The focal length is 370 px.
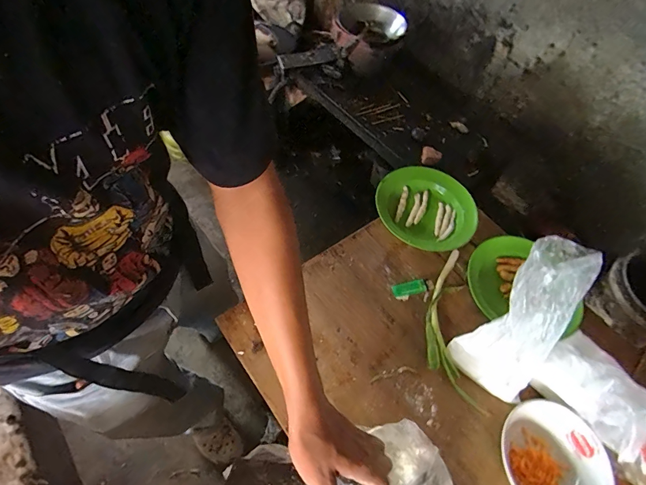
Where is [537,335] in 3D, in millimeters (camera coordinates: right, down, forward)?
(310, 133, 527)

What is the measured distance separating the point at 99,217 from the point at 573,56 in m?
1.537

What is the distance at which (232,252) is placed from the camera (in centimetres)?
41.5

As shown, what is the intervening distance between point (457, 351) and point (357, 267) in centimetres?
22.9

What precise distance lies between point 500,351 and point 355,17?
4.375ft

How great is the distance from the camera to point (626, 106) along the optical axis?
1.238m

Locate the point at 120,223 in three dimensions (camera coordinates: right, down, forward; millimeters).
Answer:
(-165, -16, 298)

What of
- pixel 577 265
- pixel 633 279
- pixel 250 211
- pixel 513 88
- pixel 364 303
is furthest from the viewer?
pixel 513 88

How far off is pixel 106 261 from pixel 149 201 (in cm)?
6.3

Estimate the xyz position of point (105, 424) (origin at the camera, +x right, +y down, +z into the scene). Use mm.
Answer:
(-342, 285, 575)

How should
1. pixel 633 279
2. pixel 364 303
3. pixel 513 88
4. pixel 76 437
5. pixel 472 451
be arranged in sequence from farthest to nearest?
pixel 513 88, pixel 633 279, pixel 76 437, pixel 364 303, pixel 472 451

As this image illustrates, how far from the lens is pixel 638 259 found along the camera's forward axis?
1.326m

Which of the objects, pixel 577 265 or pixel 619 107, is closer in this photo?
pixel 577 265

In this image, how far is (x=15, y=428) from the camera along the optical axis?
21.08 inches

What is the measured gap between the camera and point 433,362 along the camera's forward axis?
1.966 feet

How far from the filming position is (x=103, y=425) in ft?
1.879

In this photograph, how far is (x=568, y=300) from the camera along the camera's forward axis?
1.676ft

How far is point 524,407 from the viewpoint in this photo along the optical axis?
1.872 ft

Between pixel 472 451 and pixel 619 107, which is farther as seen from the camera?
pixel 619 107

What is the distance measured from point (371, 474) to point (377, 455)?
1.18 inches

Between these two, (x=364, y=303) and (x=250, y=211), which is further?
(x=364, y=303)

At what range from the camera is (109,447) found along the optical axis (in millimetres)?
1157

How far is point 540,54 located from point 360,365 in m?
1.398
